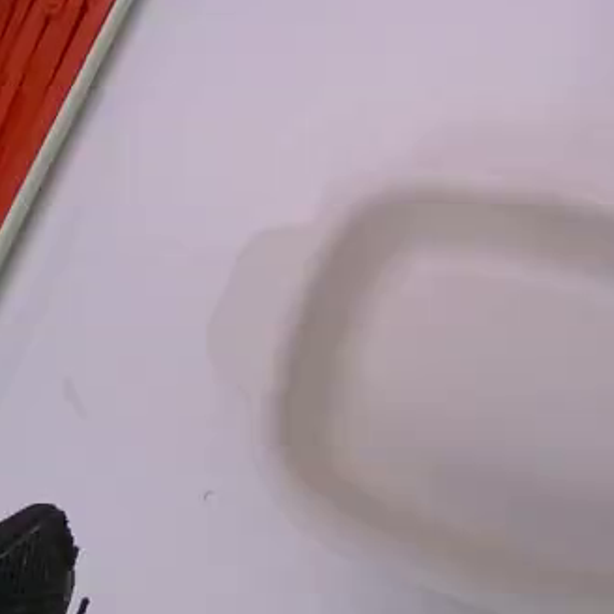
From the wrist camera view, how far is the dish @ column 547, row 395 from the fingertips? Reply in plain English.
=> The fingertips are 0.194 m from the dish @ column 547, row 395.
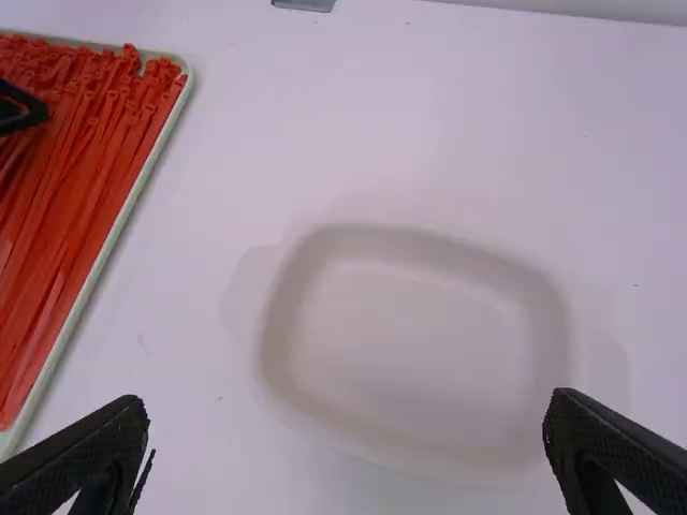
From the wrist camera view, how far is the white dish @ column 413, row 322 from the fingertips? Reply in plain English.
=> The fingertips are 0.199 m from the white dish @ column 413, row 322.
